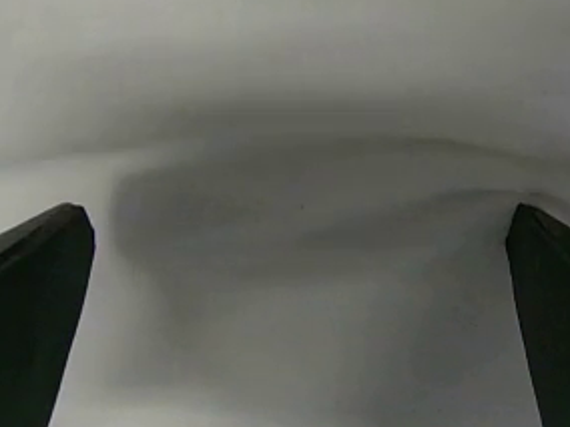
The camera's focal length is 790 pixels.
Which is farther away in this picture, pixel (119, 321) or pixel (271, 97)?
pixel (119, 321)
Which is farther away in this picture, pixel (247, 131) or pixel (502, 1)?
pixel (247, 131)
Which is farther away in this picture, pixel (55, 307) or pixel (486, 393)?
pixel (486, 393)
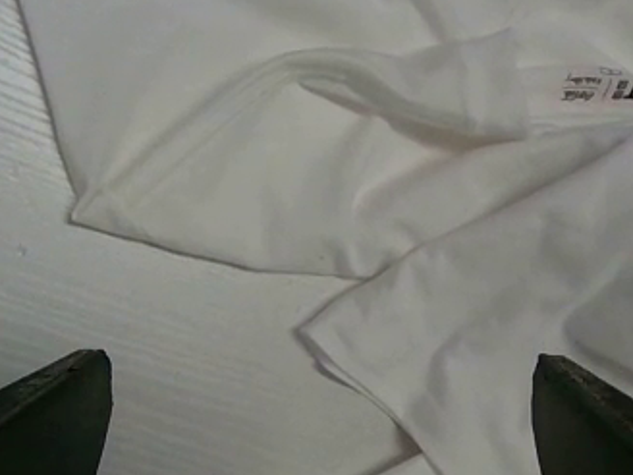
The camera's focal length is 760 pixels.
Which is farther away in this picture, pixel (220, 207) or pixel (558, 4)?
pixel (558, 4)
